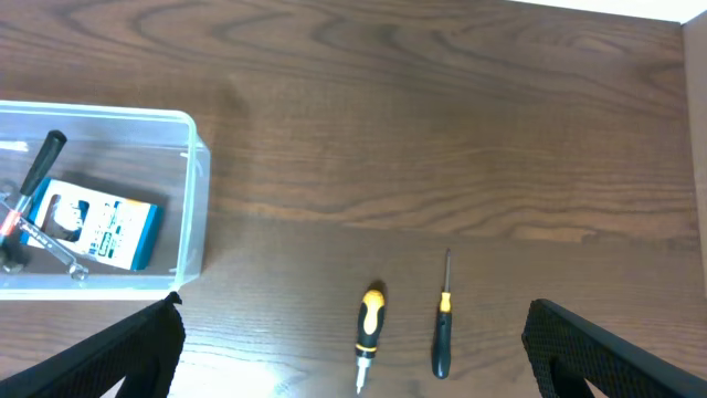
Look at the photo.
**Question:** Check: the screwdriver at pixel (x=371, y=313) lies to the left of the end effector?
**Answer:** No.

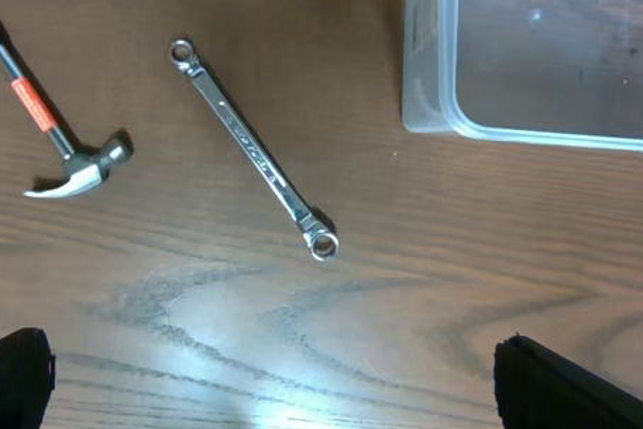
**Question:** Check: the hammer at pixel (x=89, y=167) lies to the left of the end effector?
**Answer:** Yes.

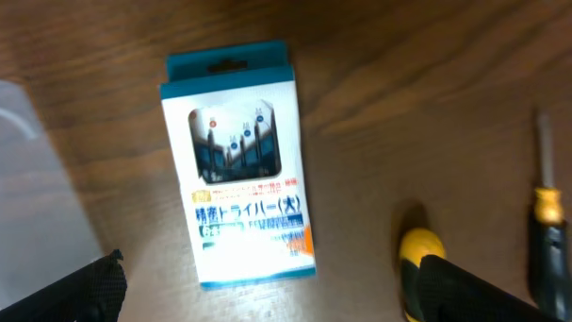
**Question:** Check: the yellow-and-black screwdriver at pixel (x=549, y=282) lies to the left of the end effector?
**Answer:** No.

